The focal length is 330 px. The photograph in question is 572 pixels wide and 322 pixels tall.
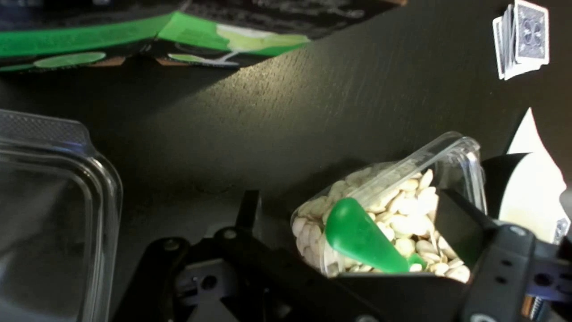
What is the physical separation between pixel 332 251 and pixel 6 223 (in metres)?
0.147

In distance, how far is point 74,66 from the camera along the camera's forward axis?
143 millimetres

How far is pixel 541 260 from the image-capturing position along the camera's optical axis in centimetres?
11.1

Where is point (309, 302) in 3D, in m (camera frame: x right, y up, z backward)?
(0.005, -0.033, -0.077)

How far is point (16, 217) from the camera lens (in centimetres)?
13.7

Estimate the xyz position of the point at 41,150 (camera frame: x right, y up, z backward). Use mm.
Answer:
(-103, 5, -136)

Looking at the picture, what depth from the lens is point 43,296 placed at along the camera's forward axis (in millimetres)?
143

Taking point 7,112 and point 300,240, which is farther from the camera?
point 300,240

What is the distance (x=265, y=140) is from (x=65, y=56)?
11.3 cm

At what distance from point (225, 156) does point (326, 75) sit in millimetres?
94

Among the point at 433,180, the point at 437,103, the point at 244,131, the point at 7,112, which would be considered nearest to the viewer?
the point at 7,112

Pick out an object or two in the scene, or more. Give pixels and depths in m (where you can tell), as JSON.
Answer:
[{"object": "tilted green plastic spoon", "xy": [359, 237], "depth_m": 0.173}, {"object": "low rectangular clear plastic lunchbox", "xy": [465, 155]}]

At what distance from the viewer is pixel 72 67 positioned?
14.5 cm

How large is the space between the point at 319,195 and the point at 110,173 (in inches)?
5.13

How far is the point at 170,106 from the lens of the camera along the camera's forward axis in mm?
174

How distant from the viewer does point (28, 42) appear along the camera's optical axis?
9.3 cm

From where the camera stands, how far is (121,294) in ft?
0.547

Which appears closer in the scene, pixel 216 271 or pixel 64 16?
pixel 64 16
